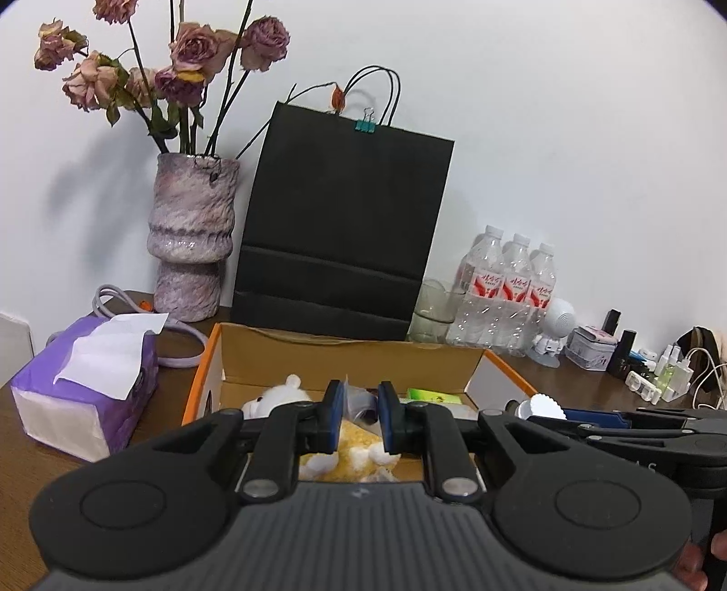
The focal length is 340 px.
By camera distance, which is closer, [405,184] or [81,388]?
[81,388]

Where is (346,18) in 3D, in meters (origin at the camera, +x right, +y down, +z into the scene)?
(-0.027, -0.484, 0.422)

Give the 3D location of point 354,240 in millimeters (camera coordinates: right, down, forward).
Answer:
(-10, -87, 453)

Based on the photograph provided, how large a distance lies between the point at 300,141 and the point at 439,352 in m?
0.324

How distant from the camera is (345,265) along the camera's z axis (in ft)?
1.516

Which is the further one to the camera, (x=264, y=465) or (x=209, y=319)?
(x=209, y=319)

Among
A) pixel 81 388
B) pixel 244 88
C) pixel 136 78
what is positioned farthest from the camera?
pixel 244 88

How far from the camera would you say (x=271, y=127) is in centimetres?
39.0

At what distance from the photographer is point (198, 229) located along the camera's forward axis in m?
0.408

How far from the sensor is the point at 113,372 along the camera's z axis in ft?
0.676

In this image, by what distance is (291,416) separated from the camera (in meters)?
0.092

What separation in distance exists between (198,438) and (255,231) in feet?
1.271

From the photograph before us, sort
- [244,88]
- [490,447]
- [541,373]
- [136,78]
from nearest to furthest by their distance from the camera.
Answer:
[490,447] → [136,78] → [244,88] → [541,373]

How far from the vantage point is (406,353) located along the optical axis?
1.283 ft

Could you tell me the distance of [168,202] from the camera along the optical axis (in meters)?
0.385

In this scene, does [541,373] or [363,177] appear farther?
[541,373]

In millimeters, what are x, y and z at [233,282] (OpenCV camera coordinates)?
(-213, -38, 537)

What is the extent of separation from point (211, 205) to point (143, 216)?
0.206 meters

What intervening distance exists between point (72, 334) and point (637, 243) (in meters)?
1.050

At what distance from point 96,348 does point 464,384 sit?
1.393 ft

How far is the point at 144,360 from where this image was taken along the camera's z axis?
25.4cm

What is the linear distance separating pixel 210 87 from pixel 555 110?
0.638 m

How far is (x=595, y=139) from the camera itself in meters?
0.535
